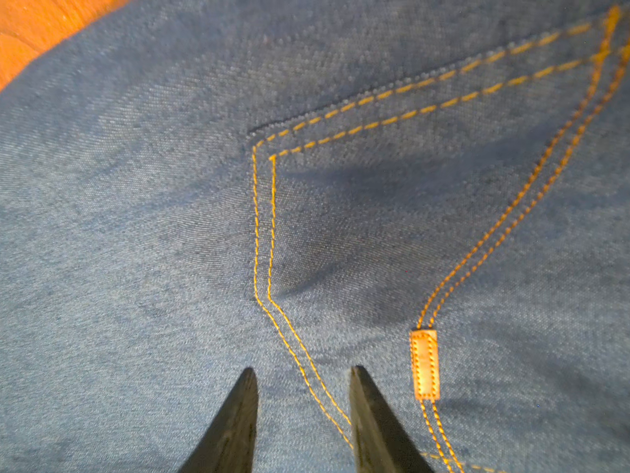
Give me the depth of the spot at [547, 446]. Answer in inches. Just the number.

4.0

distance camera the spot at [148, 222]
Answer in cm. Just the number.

11.5

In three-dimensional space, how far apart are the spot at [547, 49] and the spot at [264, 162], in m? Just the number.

0.084

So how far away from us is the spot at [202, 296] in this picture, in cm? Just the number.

12.6

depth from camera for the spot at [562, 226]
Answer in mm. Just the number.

88

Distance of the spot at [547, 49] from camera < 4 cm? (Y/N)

N.

